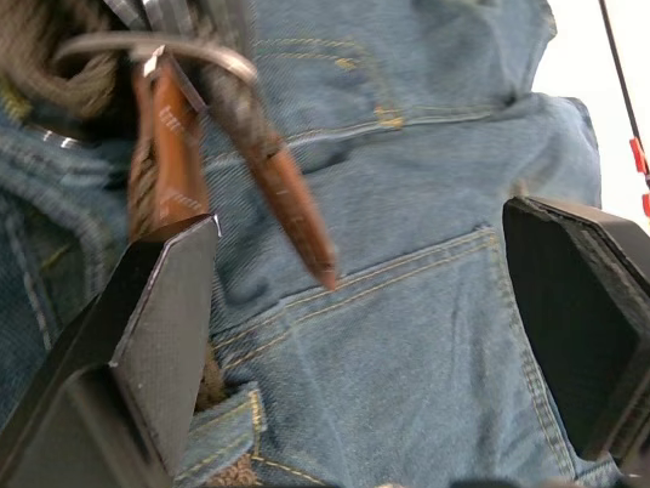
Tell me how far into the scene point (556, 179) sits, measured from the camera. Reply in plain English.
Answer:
Depth: 327mm.
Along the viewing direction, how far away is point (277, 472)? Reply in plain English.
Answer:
Roughly 150mm.
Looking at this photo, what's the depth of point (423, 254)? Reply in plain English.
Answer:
Roughly 219mm.
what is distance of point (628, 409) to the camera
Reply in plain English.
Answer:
About 66mm from the camera.
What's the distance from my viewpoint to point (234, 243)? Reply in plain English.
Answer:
Somewhere near 155mm.
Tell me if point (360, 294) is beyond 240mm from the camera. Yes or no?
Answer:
No.
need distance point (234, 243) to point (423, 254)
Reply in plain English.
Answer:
I get 98mm.
